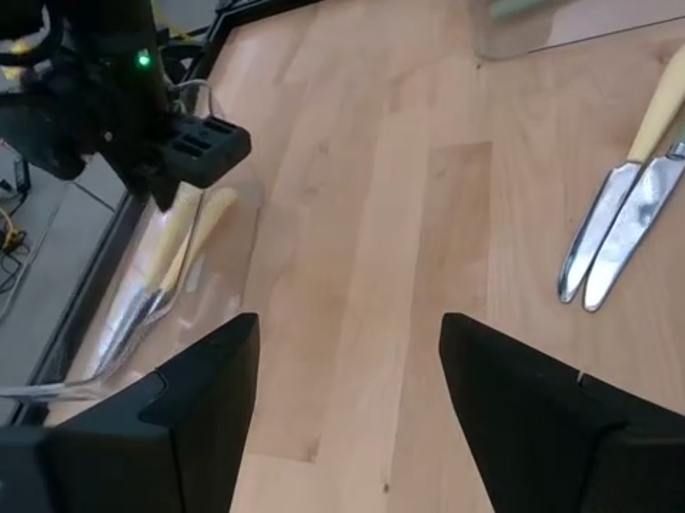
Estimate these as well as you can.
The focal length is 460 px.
Query: distance gripper fingertips→the green-handled knife near (655, 185) (millimeters)? A rough figure will do.
Result: The gap is 277 millimetres.
Query: The yellow handle near (224, 197) is on the left or the right of the end effector?
Result: It's left for the yellow handle near (224, 197).
Query: Would the gripper still be short of the yellow handle near (224, 197) after advancing 600 millimetres in the direction it points?
Result: no
